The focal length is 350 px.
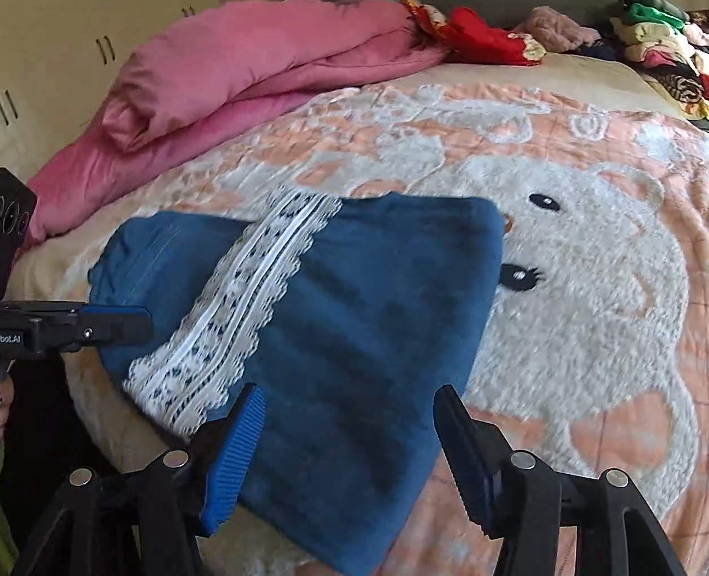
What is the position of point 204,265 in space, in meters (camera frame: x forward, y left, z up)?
(0.261, 0.121, 0.019)

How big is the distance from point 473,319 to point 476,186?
6.56 inches

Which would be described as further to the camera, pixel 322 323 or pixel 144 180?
pixel 144 180

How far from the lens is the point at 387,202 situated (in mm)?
244

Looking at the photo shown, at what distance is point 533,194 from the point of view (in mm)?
275

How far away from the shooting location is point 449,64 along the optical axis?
87.6 cm

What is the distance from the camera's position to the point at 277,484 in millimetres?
142

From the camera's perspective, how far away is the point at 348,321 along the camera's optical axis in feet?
0.659

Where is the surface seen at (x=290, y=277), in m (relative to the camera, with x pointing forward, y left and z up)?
(0.222, 0.041, 0.007)

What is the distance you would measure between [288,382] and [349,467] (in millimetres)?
61

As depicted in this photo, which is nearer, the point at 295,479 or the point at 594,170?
the point at 295,479

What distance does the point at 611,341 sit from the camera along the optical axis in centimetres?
15.6

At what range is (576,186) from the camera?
10.83 inches

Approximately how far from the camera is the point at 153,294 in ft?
0.817

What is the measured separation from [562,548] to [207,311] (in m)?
0.244

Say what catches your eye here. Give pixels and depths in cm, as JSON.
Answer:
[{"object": "pink duvet", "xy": [239, 76], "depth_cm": 51.7}]

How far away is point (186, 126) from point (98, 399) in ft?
1.806

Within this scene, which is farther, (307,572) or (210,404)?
(210,404)
